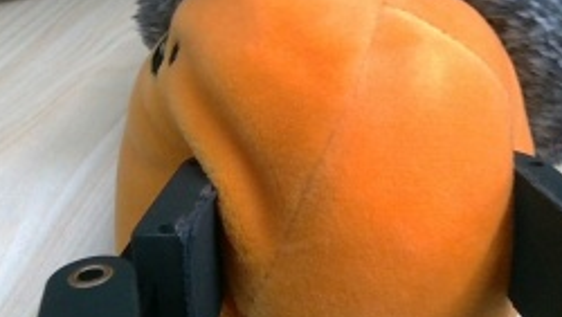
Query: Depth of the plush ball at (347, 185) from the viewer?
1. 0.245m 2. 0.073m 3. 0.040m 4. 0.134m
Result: 2.
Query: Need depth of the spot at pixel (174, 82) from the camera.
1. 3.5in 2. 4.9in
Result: 1.
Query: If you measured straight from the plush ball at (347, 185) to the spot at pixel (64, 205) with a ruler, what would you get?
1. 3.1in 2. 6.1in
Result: 2.
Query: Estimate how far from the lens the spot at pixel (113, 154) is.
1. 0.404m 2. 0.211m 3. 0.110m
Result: 2.
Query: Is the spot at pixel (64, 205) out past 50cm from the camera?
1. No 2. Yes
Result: 1.
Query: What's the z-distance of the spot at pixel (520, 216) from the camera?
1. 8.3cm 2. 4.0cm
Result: 1.
